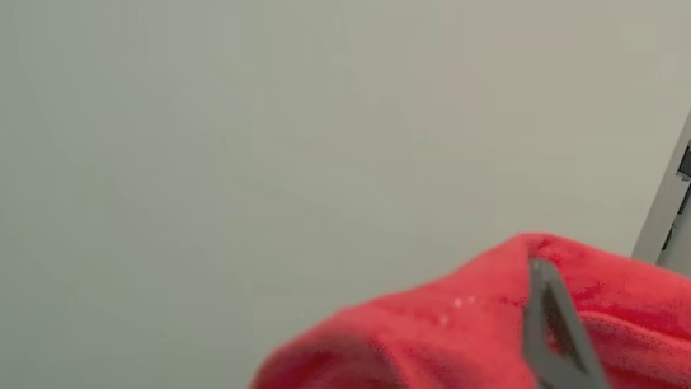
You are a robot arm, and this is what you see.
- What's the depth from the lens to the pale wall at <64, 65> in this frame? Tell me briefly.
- Looks like 50 centimetres.
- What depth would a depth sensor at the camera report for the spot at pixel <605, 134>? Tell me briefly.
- Roughly 49 centimetres.
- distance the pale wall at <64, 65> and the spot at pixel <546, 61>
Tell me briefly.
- Looks like 35 centimetres.
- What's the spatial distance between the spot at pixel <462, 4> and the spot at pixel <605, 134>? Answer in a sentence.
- It's about 16 centimetres.
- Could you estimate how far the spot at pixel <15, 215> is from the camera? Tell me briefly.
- 54 centimetres.
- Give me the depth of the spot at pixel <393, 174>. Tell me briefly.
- Somewhere near 51 centimetres.
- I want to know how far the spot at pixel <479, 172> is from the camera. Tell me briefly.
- About 51 centimetres from the camera.
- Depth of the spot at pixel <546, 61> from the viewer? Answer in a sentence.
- The depth is 47 centimetres.
